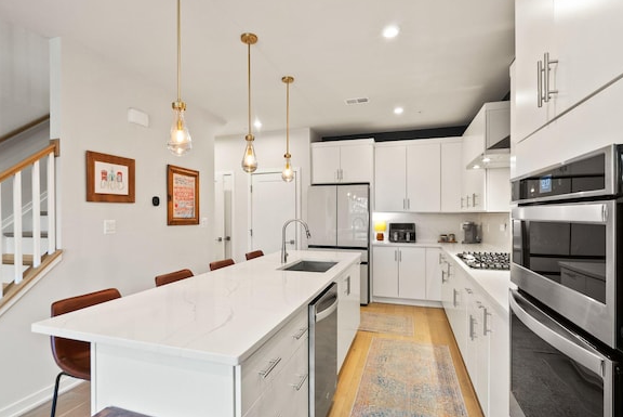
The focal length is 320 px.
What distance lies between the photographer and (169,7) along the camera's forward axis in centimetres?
208

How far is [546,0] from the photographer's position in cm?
118

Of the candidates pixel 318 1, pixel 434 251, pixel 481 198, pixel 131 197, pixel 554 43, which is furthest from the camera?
pixel 434 251

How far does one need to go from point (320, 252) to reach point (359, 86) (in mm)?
1808

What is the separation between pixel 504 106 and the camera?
2900 mm

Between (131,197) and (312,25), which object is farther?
(131,197)

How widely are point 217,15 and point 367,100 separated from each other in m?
2.07

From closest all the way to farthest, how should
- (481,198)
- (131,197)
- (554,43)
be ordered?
1. (554,43)
2. (131,197)
3. (481,198)

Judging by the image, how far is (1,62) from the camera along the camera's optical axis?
2781mm

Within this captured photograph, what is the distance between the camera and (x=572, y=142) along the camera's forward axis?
1004 mm

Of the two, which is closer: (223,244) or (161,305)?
(161,305)

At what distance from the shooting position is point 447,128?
502 cm

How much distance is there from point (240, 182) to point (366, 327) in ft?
9.73

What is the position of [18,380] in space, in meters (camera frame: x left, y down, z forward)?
(1.96, 1.15, 2.06)

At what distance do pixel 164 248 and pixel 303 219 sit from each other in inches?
89.5

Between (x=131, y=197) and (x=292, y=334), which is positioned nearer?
(x=292, y=334)

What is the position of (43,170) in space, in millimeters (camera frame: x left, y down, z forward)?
(2689, -379, 3159)

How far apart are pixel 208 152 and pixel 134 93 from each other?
1.21 meters

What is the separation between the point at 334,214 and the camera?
4.78m

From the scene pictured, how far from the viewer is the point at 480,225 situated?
187 inches

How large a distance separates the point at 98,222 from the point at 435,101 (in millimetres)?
3711

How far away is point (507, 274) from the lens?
240cm

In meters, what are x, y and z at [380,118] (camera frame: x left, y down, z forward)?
(-0.95, -1.24, 4.57)
